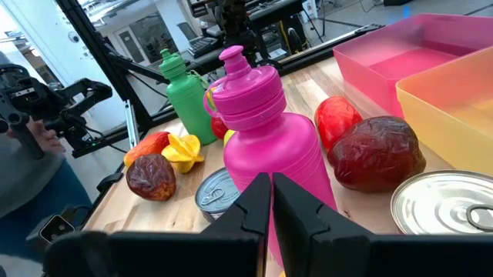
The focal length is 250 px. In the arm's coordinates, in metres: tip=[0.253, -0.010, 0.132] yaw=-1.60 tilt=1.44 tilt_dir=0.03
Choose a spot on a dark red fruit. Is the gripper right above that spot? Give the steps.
Dark red fruit: pixel (376, 154)
Going straight down, the gripper lands: below the picture
Offset right in the picture: about 0.084 m
Offset up in the picture: about 0.117 m
Picture right, in the arm's axes = (cos(yaw), sin(yaw)) = (cos(-1.60), sin(-1.60)) = (-0.029, -1.000)
Picture up, in the arm's axes = (-sin(yaw), cos(yaw)) = (1.000, -0.029)
Move = offset right * picture right + offset up * picture up = 0.084 * (-0.029, -1.000) + 0.117 * (1.000, -0.029) = (0.115, -0.087) m
New position = tip + move = (0.253, -0.010) + (0.115, -0.087) = (0.368, -0.097) m
Distance to move = sqrt(0.115^2 + (-0.087)^2) = 0.144 m
Lined up (within 0.02 m)? 0.144 >= 0.02, so no
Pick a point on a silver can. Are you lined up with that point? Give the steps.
Silver can: pixel (443, 201)
Going straight down, the gripper lands: below the picture
Offset right in the picture: about 0.109 m
Offset up in the picture: about 0.061 m
Picture right, in the arm's axes = (cos(yaw), sin(yaw)) = (cos(-1.60), sin(-1.60)) = (-0.029, -1.000)
Picture up, in the arm's axes = (-sin(yaw), cos(yaw)) = (1.000, -0.029)
Move = offset right * picture right + offset up * picture up = 0.109 * (-0.029, -1.000) + 0.061 * (1.000, -0.029) = (0.058, -0.111) m
New position = tip + move = (0.253, -0.010) + (0.058, -0.111) = (0.311, -0.121) m
Distance to move = sqrt(0.058^2 + (-0.111)^2) = 0.125 m
Lined up (within 0.02 m)? 0.125 >= 0.02, so no
